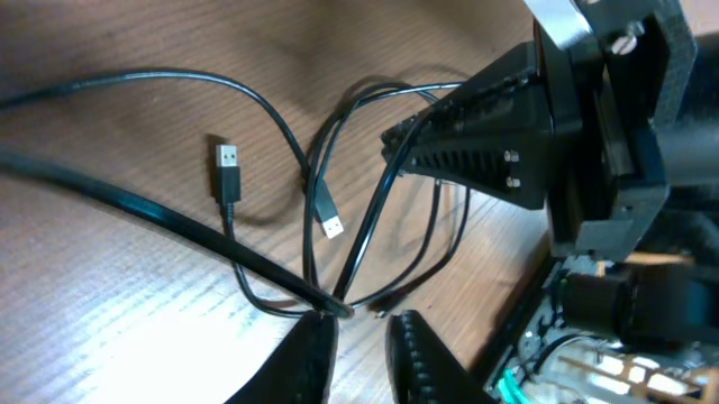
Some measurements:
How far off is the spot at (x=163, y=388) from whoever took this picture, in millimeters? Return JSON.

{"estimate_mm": 194}

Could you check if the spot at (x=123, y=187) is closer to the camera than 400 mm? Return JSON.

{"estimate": true}

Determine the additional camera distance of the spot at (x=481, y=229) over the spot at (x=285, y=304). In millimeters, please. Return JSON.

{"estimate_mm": 136}

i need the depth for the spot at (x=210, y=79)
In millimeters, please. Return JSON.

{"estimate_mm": 212}

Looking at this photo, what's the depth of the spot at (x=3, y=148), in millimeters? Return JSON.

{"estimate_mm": 158}

